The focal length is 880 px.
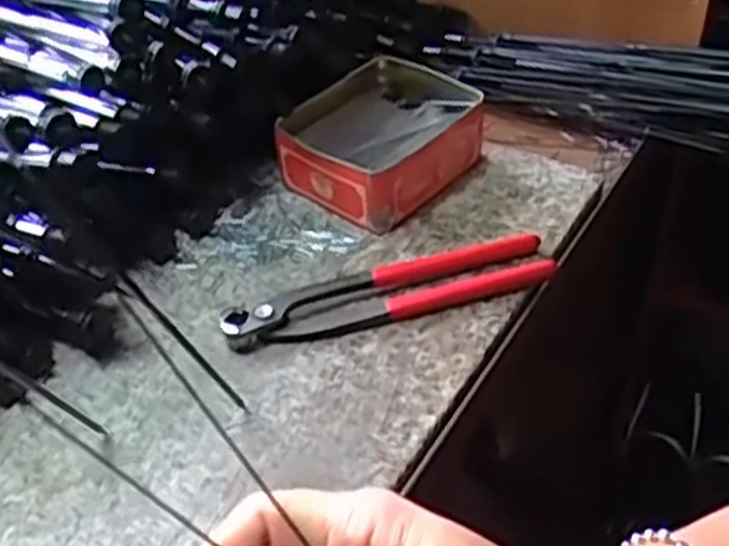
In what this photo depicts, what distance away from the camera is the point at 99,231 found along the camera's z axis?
54.0 cm

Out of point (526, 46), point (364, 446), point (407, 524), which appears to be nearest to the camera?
point (407, 524)

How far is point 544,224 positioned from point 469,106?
3.72 inches

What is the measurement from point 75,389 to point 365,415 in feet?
0.537

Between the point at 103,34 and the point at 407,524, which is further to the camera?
the point at 103,34

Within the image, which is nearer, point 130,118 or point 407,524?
point 407,524

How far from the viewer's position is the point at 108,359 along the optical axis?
507 mm

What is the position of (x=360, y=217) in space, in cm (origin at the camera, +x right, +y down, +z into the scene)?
(-0.3, -3.6, 57.3)

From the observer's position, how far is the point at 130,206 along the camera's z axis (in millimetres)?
549

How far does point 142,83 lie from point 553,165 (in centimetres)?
28.2

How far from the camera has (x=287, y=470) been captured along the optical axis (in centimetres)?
44.4

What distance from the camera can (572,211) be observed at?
1.903 ft

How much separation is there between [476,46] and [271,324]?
360 mm

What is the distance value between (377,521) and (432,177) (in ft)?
1.163

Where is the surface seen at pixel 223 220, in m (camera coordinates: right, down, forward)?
(-0.095, -0.036, 0.594)

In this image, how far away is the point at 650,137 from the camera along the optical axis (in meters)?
0.631

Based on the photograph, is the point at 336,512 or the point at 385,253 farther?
the point at 385,253

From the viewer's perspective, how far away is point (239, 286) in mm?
546

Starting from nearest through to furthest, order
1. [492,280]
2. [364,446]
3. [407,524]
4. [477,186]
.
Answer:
[407,524] → [364,446] → [492,280] → [477,186]

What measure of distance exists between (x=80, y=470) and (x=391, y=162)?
0.842 ft

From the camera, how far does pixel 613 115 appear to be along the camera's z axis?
0.652 metres

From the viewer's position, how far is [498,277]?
521mm

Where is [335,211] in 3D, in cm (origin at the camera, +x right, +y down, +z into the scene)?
(-2.0, -4.1, 59.1)
